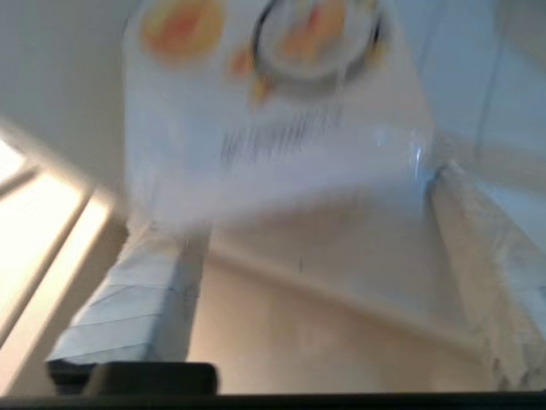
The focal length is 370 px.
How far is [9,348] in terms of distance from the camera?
173 millimetres

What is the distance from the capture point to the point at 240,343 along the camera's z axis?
0.176 metres

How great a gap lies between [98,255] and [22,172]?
9.5 cm

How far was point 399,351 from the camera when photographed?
0.159 m

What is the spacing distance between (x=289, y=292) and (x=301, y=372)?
0.036 metres

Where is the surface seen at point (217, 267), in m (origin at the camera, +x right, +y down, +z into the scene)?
(-0.028, 0.032, 0.191)

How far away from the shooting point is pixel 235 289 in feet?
0.606

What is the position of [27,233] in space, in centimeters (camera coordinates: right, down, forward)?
(-14.5, 1.7, 22.5)

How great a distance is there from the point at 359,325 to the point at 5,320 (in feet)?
0.541

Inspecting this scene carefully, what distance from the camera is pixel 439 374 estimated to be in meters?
0.153

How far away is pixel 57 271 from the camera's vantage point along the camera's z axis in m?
0.183

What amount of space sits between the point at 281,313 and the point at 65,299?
10.3 centimetres

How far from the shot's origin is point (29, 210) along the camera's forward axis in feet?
0.759

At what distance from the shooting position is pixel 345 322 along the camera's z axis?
168 millimetres

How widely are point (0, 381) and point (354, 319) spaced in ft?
0.522

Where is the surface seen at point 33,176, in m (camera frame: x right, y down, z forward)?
(-0.151, -0.018, 0.241)

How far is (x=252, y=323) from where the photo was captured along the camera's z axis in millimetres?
177

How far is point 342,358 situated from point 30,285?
5.98 inches
